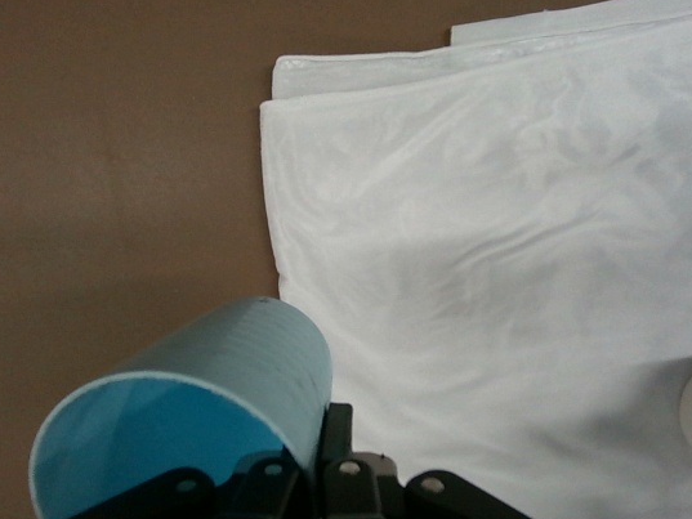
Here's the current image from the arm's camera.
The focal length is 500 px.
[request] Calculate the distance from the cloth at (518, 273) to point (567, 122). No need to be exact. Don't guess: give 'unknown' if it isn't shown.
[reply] 0.10 m.
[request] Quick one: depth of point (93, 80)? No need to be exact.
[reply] 0.34 m.
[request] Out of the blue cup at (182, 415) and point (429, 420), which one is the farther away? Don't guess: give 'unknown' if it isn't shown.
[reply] Point (429, 420).
